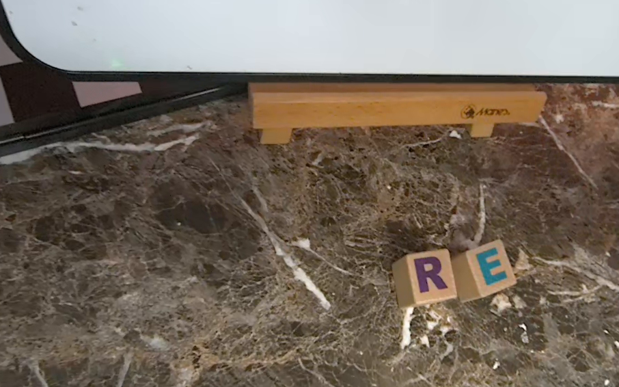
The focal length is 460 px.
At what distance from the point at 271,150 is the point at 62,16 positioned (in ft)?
0.42

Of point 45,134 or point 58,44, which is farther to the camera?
point 45,134

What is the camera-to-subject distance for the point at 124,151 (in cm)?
30.0

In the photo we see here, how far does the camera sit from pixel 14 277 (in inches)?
10.62

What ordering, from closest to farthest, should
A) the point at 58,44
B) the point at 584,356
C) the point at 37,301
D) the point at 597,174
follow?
the point at 58,44
the point at 37,301
the point at 584,356
the point at 597,174

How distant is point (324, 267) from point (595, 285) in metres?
0.21

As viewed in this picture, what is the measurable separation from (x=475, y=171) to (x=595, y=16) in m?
0.12

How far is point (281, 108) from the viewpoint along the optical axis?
26.2cm

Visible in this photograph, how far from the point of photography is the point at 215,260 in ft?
0.94

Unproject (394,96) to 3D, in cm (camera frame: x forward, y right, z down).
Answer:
(27.1, 5.2, -5.3)

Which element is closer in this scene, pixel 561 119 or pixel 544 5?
pixel 544 5

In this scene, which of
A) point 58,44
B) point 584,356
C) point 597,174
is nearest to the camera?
point 58,44

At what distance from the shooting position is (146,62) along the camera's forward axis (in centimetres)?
25.6

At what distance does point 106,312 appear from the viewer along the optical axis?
0.27 metres

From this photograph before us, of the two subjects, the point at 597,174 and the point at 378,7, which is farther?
the point at 597,174

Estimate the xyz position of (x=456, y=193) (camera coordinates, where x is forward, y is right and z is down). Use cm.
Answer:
(32.7, 10.9, 0.0)

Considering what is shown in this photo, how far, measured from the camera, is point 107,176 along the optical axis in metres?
0.29

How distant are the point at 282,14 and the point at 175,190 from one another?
11.9cm

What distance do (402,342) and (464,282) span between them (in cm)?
5.5

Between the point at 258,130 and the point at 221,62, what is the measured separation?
0.207 ft

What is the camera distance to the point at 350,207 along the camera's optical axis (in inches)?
12.24

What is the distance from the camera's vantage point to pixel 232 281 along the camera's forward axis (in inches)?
11.22

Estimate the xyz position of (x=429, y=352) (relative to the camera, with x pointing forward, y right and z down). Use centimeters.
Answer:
(28.8, 7.9, 9.8)
